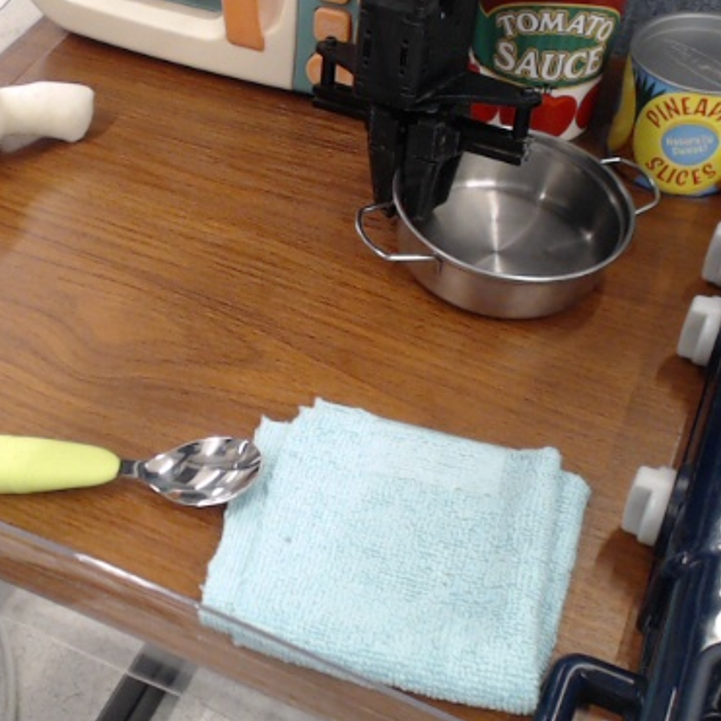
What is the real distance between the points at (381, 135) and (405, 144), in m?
0.022
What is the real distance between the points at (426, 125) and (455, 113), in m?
0.013
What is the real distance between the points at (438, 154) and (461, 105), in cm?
2.2
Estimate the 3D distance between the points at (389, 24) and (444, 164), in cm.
6.9
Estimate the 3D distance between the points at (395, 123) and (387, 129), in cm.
0.4
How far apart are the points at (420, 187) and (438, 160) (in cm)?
1.6
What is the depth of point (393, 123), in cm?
49.9
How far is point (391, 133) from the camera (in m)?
0.501
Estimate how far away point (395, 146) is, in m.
0.508
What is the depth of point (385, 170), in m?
0.511
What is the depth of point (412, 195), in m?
0.509
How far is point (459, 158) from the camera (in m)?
0.513
